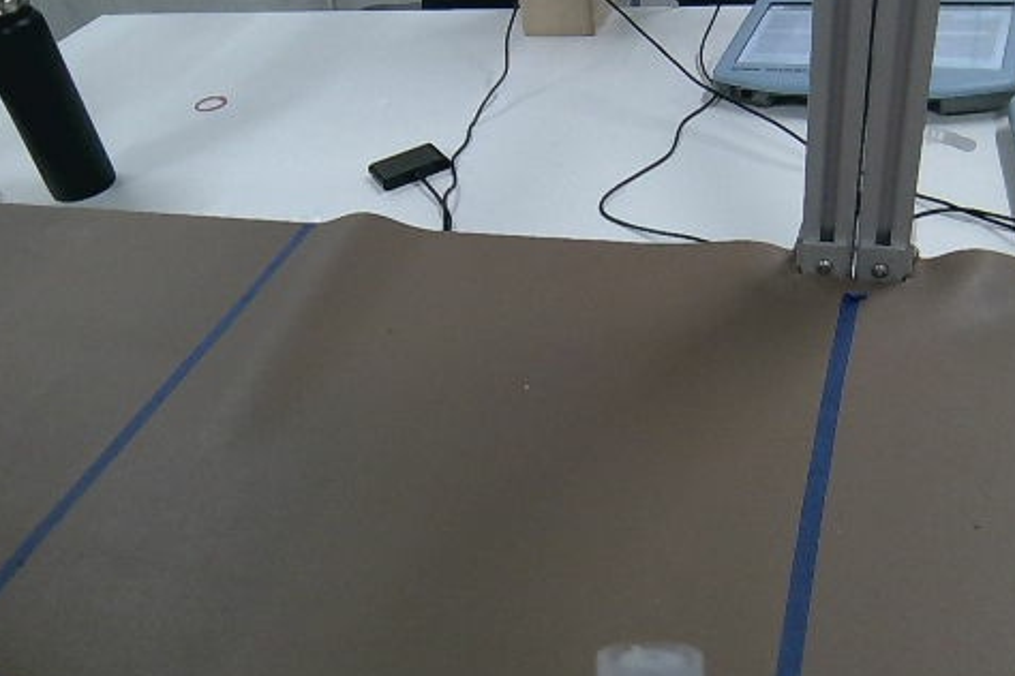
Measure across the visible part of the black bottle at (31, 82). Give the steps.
Actual size ≈ 7.0 cm
Endpoints: (0, 98), (65, 65)
Size in the image = √((65 - 0)² + (98 - 65)²) = 73 px
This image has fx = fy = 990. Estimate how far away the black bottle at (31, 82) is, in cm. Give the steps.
Depth = focal length · actual size / size in the image = 990 · 7.0 / 73 = 94.9 cm
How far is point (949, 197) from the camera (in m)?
0.851
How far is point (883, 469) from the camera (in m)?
0.492
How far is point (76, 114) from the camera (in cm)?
101.5
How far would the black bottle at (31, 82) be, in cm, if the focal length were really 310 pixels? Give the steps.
Depth = focal length · actual size / size in the image = 310 · 7.0 / 73 = 29.7 cm
